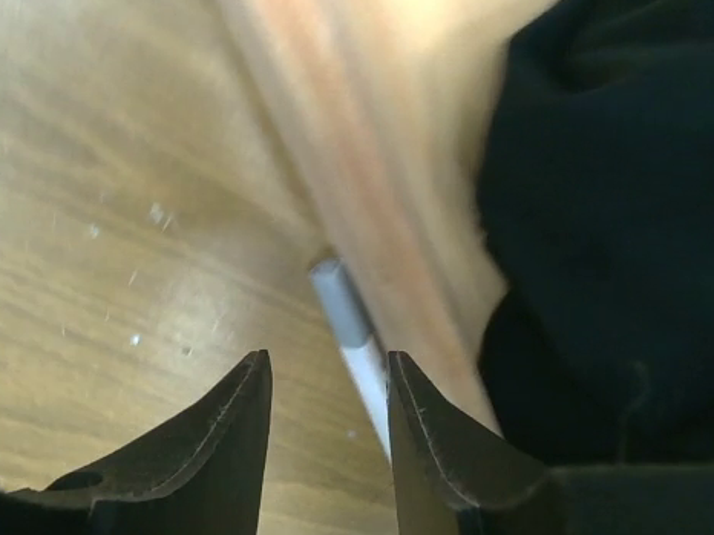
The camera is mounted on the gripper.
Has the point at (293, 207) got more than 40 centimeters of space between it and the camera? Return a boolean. False
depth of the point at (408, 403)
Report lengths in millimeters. Approximately 105 millimeters.
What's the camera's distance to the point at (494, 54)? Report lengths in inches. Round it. Approximately 8 inches.
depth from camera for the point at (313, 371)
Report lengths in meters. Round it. Approximately 0.22 meters.
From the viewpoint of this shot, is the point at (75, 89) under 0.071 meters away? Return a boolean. False
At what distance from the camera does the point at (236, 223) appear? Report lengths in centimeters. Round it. Approximately 19 centimeters.
